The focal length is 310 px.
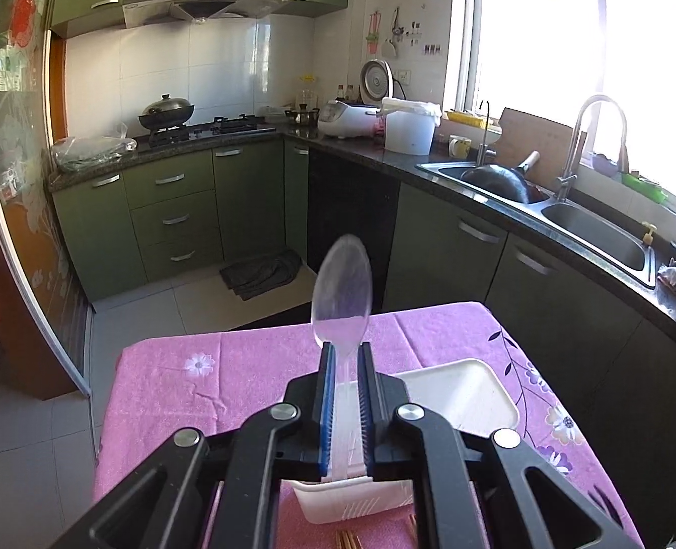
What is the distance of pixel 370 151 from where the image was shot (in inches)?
45.31

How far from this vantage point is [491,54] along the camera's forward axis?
3.595 feet

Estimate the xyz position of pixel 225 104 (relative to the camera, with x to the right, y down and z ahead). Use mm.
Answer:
(-756, -1130, 1747)

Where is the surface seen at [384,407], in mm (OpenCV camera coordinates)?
(14, 40, 87)

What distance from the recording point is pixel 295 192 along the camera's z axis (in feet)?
5.38

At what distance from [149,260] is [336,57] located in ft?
5.60

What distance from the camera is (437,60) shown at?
3.996ft

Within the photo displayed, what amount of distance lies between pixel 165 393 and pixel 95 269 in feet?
4.81

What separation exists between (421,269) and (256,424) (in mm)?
979

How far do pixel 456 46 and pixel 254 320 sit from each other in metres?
1.72

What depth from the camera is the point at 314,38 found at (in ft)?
5.79

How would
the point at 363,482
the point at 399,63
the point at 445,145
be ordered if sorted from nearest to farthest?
the point at 363,482 < the point at 445,145 < the point at 399,63

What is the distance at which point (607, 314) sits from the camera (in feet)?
1.60

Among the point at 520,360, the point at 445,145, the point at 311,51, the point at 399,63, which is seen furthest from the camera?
the point at 311,51

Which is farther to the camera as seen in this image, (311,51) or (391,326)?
(311,51)

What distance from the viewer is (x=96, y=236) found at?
1.22m

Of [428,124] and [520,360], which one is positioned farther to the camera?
[428,124]

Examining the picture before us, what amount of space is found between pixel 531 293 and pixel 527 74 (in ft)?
3.56

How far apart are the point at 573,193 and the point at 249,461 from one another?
1.29 metres

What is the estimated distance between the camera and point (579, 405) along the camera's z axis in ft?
1.90

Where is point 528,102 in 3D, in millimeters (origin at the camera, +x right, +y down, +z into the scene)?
(863, -788, 1051)

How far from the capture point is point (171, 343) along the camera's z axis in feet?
1.30

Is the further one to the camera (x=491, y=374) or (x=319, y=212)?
(x=319, y=212)
